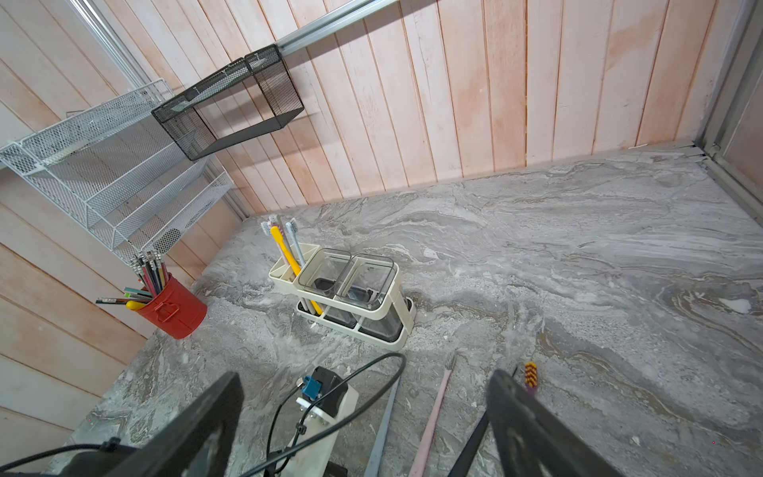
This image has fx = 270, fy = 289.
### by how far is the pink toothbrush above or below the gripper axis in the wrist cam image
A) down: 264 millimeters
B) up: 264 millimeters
A

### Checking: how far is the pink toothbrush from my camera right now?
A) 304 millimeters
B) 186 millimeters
A

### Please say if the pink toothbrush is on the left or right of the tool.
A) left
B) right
B

